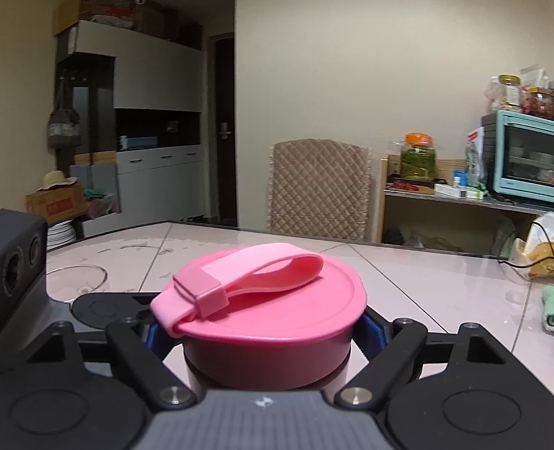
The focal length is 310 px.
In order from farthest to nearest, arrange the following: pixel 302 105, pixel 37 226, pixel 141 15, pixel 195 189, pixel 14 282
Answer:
pixel 195 189 → pixel 141 15 → pixel 302 105 → pixel 37 226 → pixel 14 282

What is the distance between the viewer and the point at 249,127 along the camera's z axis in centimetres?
148.9

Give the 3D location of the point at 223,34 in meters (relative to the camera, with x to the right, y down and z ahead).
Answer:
(-0.556, -2.056, 2.832)

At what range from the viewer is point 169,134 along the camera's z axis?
2.986 meters

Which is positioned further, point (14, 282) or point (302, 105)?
point (302, 105)

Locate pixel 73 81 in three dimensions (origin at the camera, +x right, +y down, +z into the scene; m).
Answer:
(-1.658, -1.198, 1.936)

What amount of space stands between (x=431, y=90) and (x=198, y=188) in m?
2.642

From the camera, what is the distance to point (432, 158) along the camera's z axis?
1078mm

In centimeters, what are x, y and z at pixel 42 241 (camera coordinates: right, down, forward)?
(-12.5, 0.8, 13.0)

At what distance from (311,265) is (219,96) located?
11.195 ft

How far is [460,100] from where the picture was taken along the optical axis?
1.058m

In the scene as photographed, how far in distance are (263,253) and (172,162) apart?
2953mm

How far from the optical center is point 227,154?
10.760 feet

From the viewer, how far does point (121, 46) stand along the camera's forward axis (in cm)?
198.1

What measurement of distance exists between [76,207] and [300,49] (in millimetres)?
1819

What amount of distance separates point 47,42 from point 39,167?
40.12 inches

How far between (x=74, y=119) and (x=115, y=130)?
14.61 inches

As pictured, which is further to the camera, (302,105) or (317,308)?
(302,105)

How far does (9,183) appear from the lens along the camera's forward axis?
5.135ft

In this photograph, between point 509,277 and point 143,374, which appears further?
point 509,277

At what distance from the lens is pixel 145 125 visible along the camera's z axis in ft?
8.674

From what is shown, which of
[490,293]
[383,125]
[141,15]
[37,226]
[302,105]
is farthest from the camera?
[141,15]

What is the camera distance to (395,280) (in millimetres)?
449
